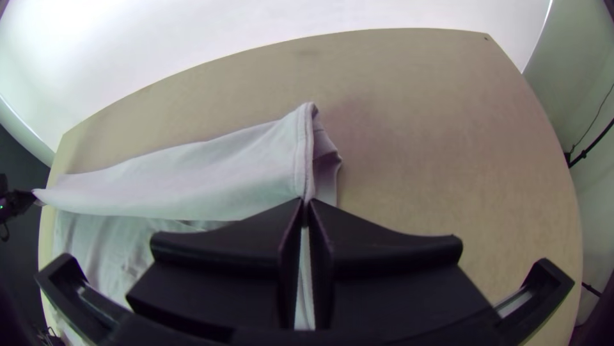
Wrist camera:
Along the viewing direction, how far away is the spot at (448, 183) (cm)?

Approximately 15.1 centimetres.

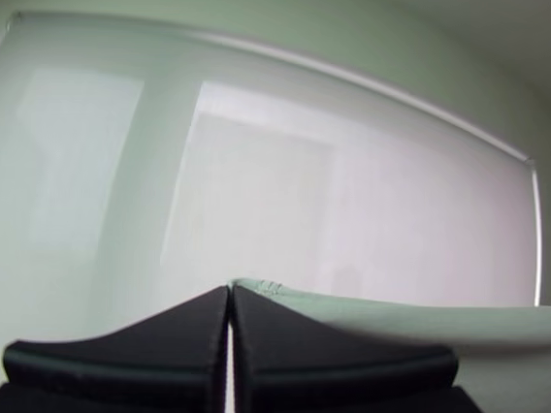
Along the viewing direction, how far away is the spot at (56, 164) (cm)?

Approximately 60.5 centimetres.

